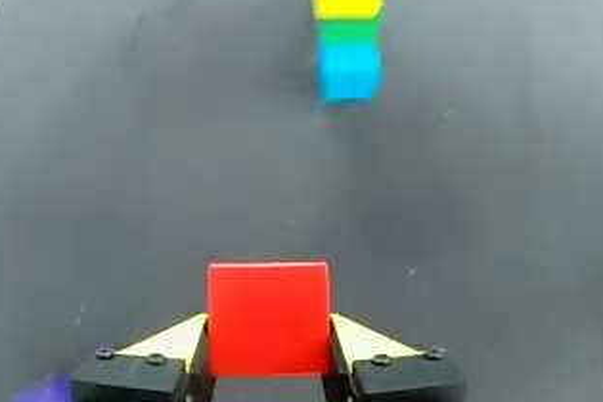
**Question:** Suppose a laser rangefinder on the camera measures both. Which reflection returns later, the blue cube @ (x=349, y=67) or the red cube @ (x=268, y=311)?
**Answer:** the blue cube

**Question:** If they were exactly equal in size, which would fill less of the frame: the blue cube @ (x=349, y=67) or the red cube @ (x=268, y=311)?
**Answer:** the blue cube

